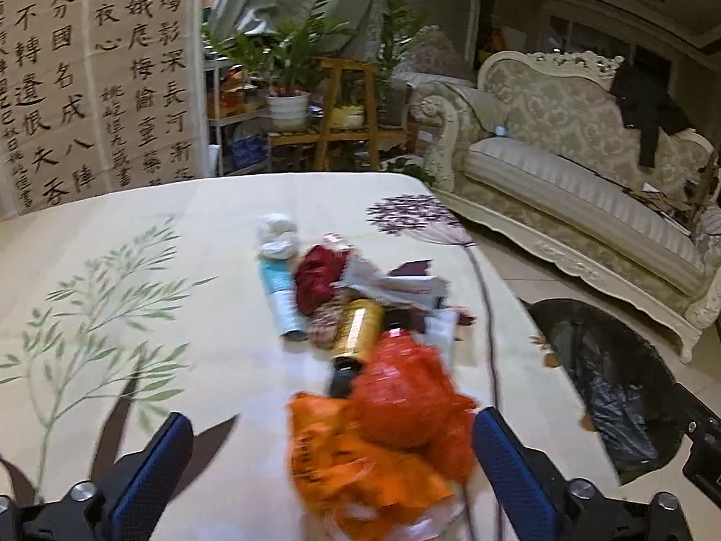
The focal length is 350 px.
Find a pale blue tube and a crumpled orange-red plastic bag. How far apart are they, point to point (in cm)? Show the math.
Pale blue tube: at (279, 295), depth ≈ 25.7 cm
Crumpled orange-red plastic bag: at (380, 439), depth ≈ 14.8 cm
Difference in the image plane ≈ 9.2 cm
Depth difference = 25.7 - 14.8 = 10.9 cm
Total distance = √(difference in the image plane² + depth difference²) = √(9.2² + 10.9²) = 14.3 cm
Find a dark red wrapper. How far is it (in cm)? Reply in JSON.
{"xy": [319, 272], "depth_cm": 25.1}
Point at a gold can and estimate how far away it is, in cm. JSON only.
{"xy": [357, 330], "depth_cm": 21.6}
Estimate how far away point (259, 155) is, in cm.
140.2
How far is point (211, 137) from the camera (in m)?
1.178
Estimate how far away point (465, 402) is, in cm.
16.5
